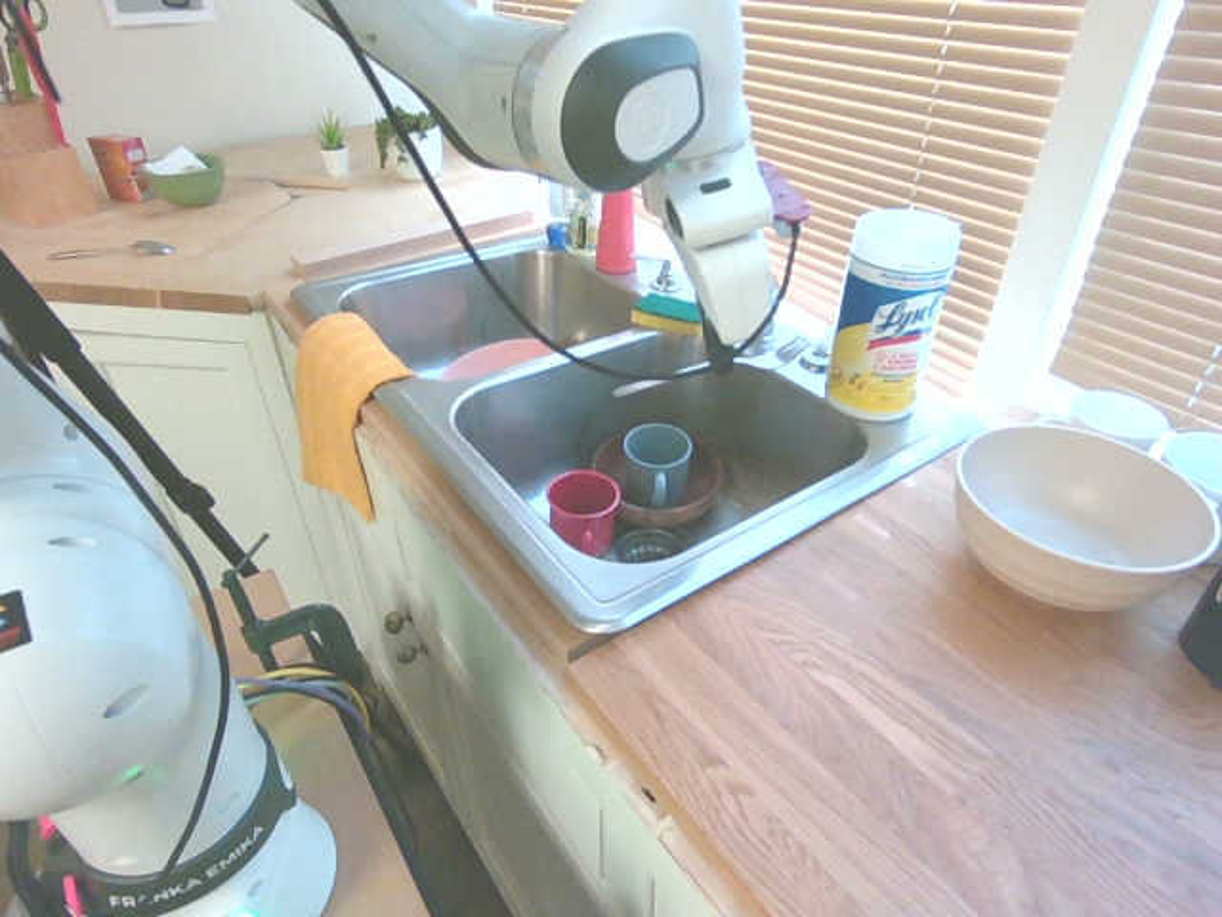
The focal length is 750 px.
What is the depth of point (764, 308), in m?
0.552
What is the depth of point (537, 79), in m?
0.451
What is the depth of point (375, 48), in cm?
45.2
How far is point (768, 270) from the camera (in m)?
0.535
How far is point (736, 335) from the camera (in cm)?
56.1
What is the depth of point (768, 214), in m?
0.517
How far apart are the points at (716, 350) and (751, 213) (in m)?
0.178
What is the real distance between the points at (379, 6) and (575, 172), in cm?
14.3
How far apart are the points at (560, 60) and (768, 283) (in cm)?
20.4
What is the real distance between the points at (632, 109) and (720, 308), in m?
0.156
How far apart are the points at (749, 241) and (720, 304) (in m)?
0.047
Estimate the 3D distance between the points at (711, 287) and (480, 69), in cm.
20.9
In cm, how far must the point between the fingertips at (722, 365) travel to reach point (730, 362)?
1.4
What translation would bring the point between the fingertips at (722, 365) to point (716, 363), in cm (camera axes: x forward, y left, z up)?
-1.5, 0.8, 0.0
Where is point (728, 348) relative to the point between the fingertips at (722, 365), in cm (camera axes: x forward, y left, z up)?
-2.8, -0.1, 1.2
